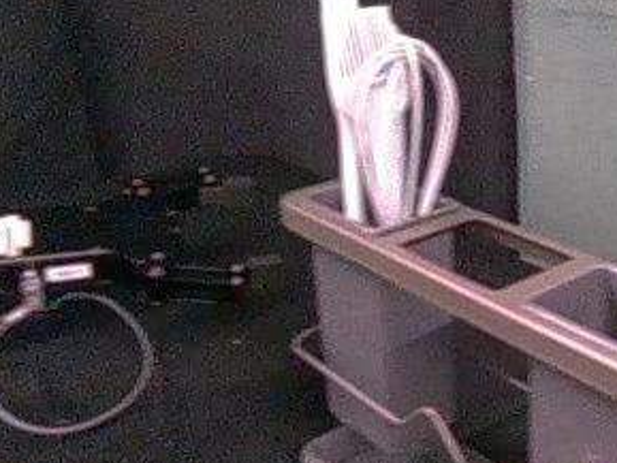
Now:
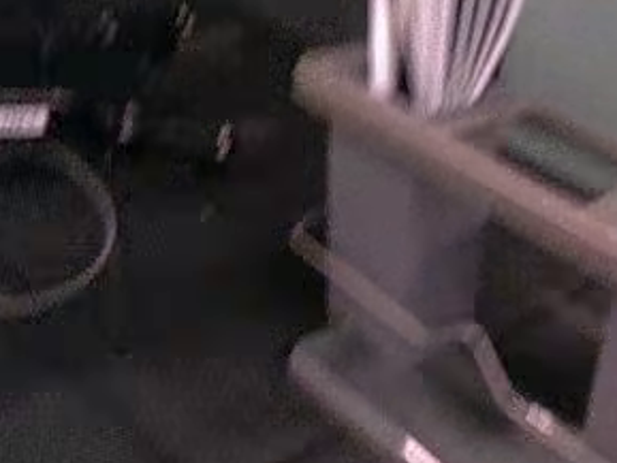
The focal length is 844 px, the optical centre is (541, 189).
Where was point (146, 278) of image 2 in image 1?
[181, 400]
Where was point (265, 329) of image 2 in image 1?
[283, 435]
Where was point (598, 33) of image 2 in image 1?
[601, 143]
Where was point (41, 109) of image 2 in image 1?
[86, 263]
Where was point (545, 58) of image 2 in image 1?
[557, 172]
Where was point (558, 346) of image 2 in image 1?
hidden
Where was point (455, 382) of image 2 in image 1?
out of view
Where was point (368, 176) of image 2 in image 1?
[344, 286]
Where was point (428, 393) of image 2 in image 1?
out of view
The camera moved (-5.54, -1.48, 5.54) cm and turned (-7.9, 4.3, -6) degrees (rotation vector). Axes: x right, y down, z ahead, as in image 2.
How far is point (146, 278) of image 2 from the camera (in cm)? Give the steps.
Match in image 1: (181, 400)
Lens distortion: small
Without the rotation = (181, 400) rotated by (7.9, -4.3, 6) degrees = (98, 243)
Parallax in x = 98 - 146 = -48 px
Pixels from centre = 98 - 541 = -443 px
Depth = (focal length * move right - pixels from centre * move ahead) / parallax = (844 * (-5.54) - (-443) * 5.54) / (-48) = (-4675.76 - (-2454.22)) / (-48) = -2221.54 / (-48) = 46.3 cm
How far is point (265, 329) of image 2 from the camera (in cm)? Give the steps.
Match in image 1: (283, 435)
Lens distortion: small
Without the rotation = (283, 435) rotated by (7.9, -4.3, 6) degrees = (202, 287)
Parallax in x = 202 - 265 = -63 px
Pixels from centre = 202 - 541 = -339 px
Depth = (focal length * move right - pixels from centre * move ahead) / parallax = (844 * (-5.54) - (-339) * 5.54) / (-63) = (-4675.76 - (-1878.06)) / (-63) = -2797.7 / (-63) = 44.4 cm
